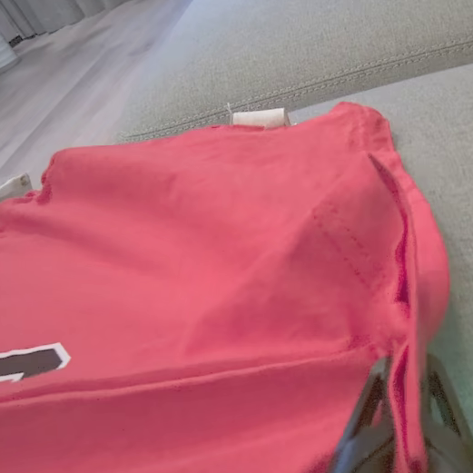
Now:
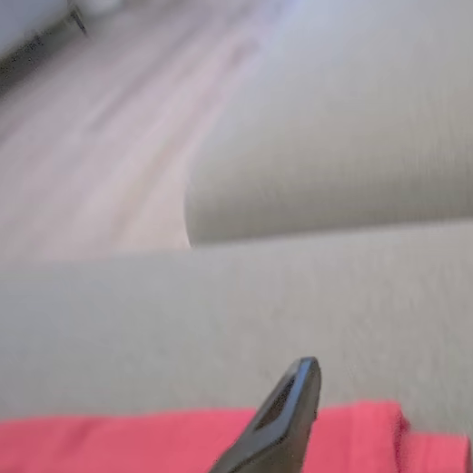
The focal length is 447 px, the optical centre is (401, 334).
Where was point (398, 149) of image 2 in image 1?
[336, 47]
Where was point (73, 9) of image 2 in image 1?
out of view
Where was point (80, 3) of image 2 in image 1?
out of view
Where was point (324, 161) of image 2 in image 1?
[261, 72]
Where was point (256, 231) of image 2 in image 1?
hidden
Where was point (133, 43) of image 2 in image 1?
[34, 91]
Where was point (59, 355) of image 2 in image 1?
out of view
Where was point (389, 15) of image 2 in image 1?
out of view
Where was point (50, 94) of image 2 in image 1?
out of view
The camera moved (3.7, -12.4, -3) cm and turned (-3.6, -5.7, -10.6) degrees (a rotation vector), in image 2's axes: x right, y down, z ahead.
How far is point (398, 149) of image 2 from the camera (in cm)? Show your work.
Same point in image 1: (336, 47)
Lens distortion: small
With the camera's turn undone = (336, 47) rotated by (3.6, 5.7, 10.6) degrees = (437, 4)
Parallax in y = 4 − 149 = -145 px
Pixels from centre = 4 − 334 = -330 px
Depth = (focal length × move down − pixels from centre × move ahead) ÷ parallax = (447 × (-12.4) − (-330) × (-3)) ÷ (-145) = (-5542.8 − 990) ÷ (-145) = -6532.8 ÷ (-145) = 45.1 cm
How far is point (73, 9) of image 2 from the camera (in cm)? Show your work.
Same point in image 1: out of view, so can't triangulate
Estimated depth ≈ 224.4 cm
